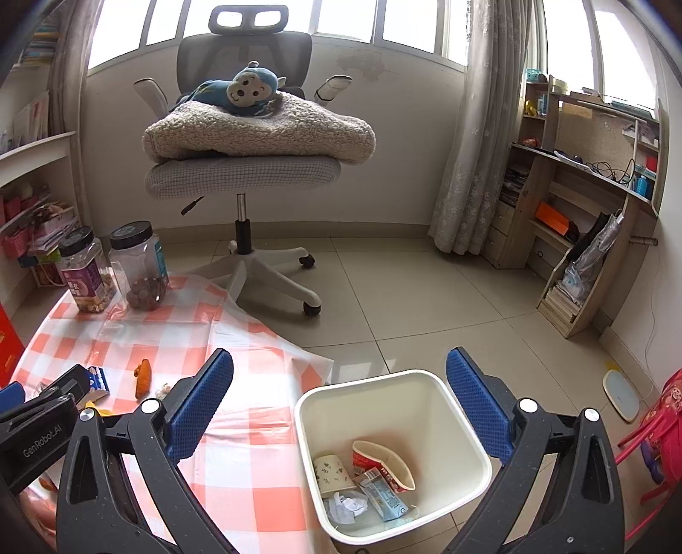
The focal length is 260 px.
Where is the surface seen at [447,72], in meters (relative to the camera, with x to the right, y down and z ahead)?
(0.584, -1.132, 1.018)

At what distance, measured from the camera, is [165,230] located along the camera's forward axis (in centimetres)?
116.2

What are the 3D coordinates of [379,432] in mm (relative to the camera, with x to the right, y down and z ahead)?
(72, 291, 432)

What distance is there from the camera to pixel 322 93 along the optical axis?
66.4 cm

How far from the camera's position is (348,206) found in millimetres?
1360

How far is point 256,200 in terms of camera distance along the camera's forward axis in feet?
4.044

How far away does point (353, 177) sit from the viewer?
4.196 ft

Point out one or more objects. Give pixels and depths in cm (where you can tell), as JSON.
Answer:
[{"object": "office chair", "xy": [245, 171], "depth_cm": 47.1}, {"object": "white bin", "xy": [442, 454], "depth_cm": 33.0}, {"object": "wooden desk", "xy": [568, 198]}]

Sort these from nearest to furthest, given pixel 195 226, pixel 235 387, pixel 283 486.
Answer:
pixel 283 486 < pixel 235 387 < pixel 195 226

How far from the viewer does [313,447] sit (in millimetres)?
404

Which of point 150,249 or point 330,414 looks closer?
point 330,414

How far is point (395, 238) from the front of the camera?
149.1 centimetres

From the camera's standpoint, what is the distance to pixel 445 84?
106.1 cm

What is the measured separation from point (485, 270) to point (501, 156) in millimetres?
626

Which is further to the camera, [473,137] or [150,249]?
[473,137]

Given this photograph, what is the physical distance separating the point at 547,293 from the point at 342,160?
3.621 feet

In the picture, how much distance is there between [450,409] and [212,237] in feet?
4.334

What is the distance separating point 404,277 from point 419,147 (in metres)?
0.724
